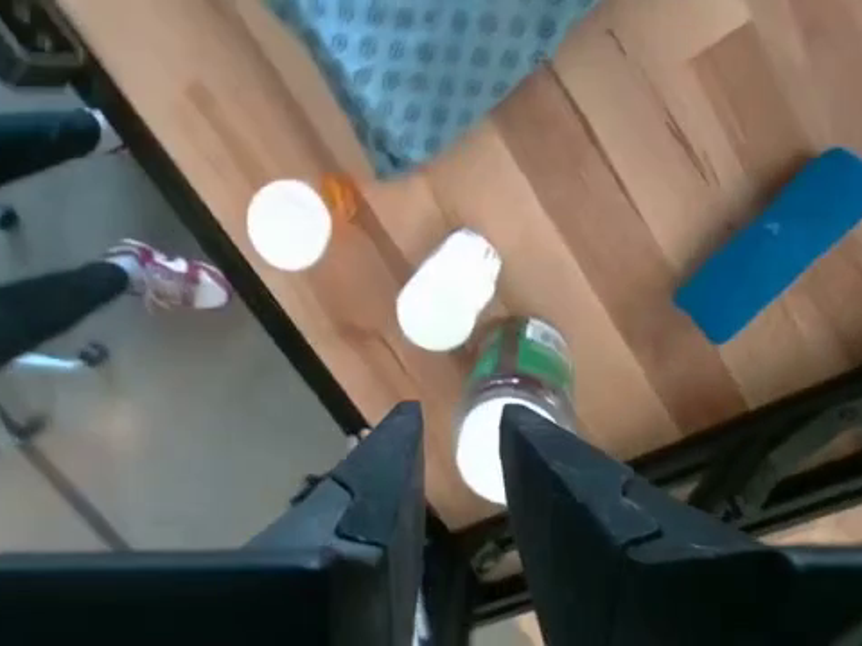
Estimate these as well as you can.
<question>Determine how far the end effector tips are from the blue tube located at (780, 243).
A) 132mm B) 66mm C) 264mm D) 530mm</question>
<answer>C) 264mm</answer>
